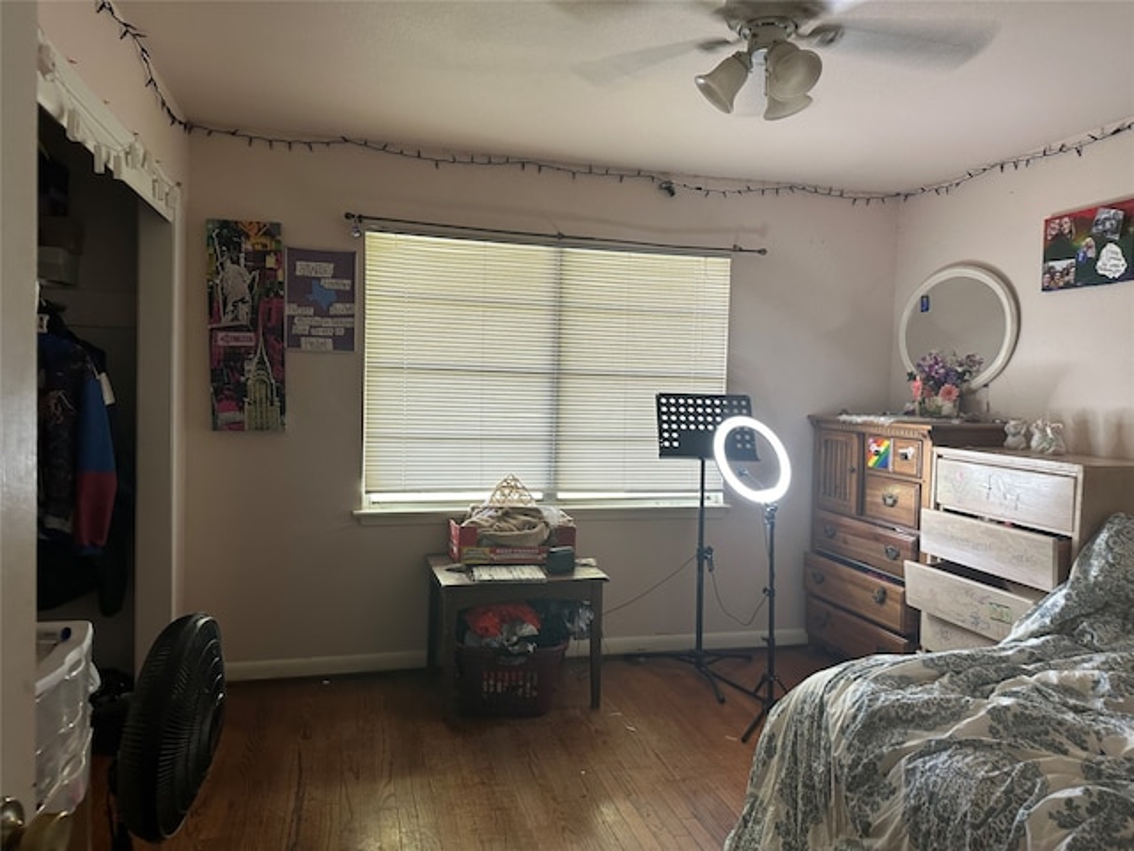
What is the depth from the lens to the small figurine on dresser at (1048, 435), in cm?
293.3
